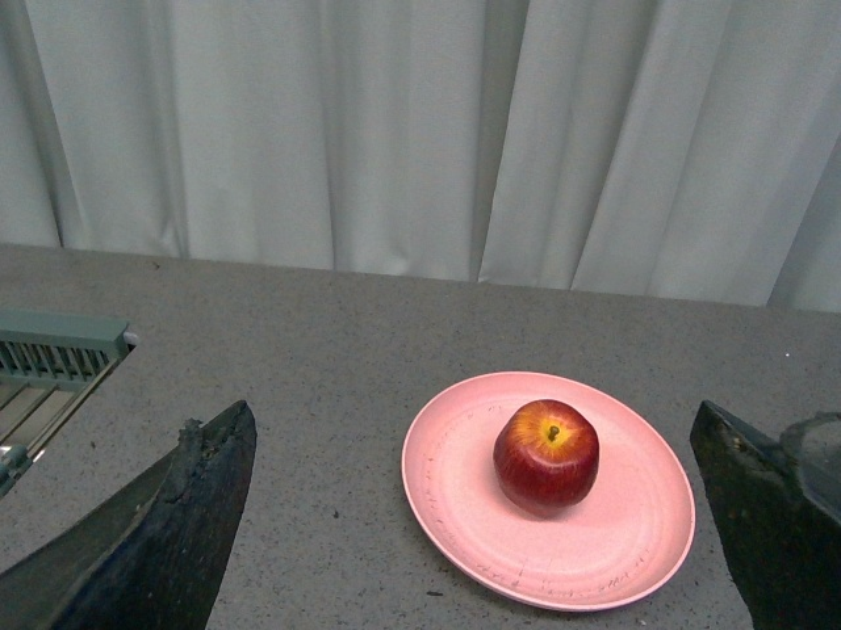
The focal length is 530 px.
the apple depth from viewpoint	37.8 cm
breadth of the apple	7.7 cm
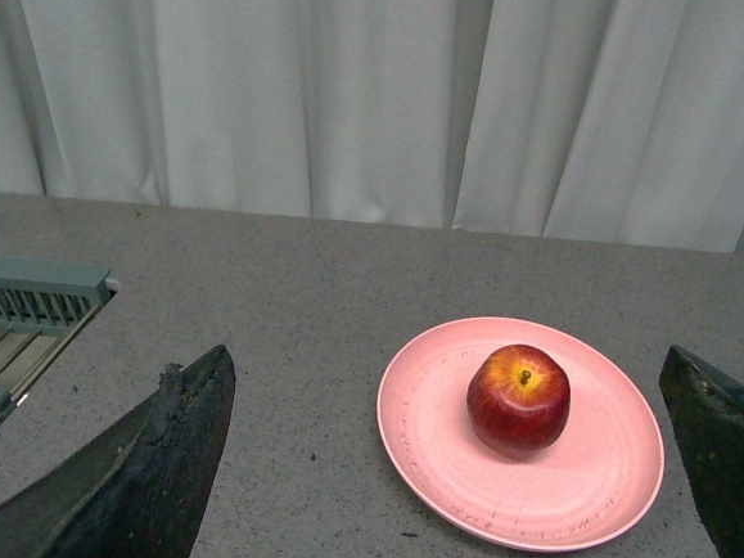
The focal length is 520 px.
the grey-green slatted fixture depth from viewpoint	60.5 cm
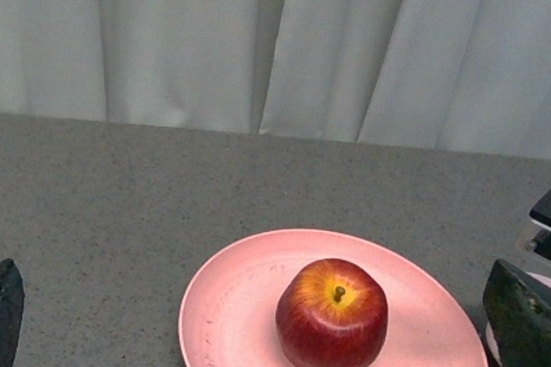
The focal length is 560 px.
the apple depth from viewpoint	37.2 cm
